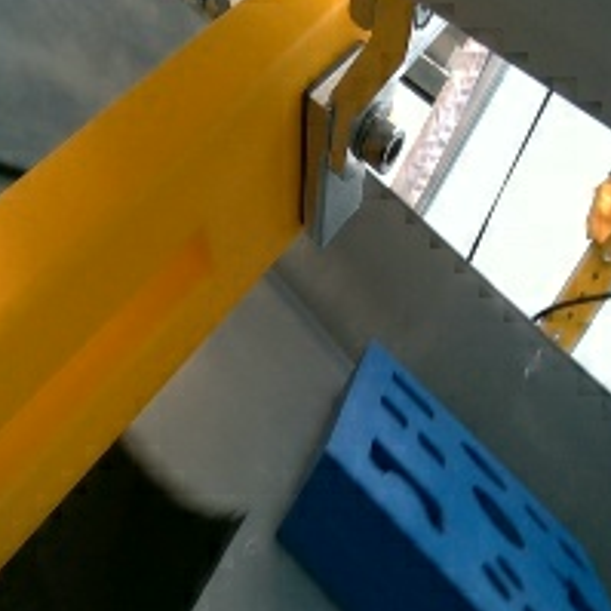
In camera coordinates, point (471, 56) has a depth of 58.9 centimeters.
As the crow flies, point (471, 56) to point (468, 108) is 4.9 centimeters.
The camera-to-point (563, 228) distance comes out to 68.6 centimeters.
